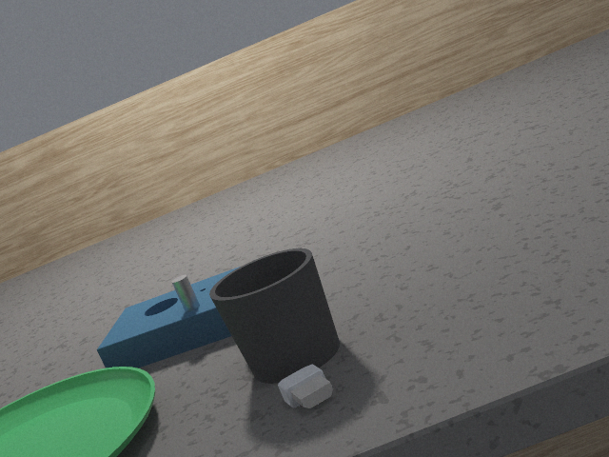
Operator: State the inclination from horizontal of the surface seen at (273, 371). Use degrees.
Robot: 85
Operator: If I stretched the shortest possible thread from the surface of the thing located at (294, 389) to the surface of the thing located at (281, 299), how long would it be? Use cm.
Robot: 1.3
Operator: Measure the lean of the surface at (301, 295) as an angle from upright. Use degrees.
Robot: 5
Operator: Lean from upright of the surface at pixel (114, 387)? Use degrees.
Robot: 67
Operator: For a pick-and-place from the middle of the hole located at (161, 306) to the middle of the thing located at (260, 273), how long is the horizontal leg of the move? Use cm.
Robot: 17.8
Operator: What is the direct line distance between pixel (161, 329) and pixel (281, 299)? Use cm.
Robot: 16.7
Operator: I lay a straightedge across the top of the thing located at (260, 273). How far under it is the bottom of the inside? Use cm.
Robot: 5.5
